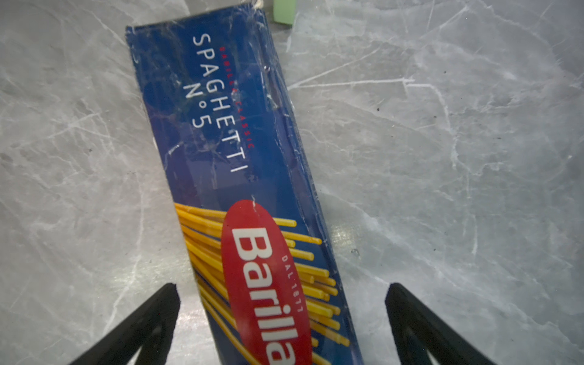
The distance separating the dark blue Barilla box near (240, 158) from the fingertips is 6.2 cm.
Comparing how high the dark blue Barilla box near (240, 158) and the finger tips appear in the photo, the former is higher.
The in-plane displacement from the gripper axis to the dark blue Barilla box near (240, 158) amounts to 2.0 cm to the left and 5.0 cm up.
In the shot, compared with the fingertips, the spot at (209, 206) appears higher.
